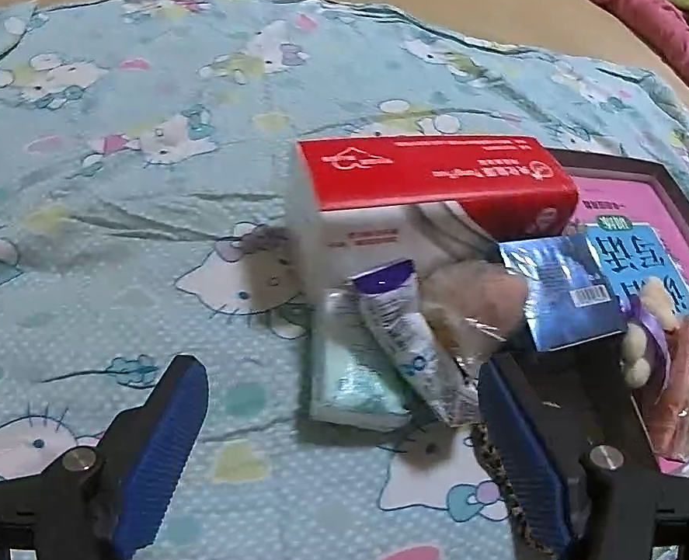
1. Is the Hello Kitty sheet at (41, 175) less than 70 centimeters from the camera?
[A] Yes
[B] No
[A]
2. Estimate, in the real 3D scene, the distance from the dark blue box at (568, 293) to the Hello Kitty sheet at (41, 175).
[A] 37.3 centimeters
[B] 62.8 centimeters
[A]
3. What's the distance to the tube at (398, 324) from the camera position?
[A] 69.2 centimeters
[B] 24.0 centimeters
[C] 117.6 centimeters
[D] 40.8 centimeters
[B]
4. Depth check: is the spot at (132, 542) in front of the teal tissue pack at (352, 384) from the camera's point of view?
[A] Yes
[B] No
[A]
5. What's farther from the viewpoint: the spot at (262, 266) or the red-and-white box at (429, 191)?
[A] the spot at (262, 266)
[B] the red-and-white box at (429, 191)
[A]
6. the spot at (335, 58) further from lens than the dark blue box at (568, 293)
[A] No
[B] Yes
[B]
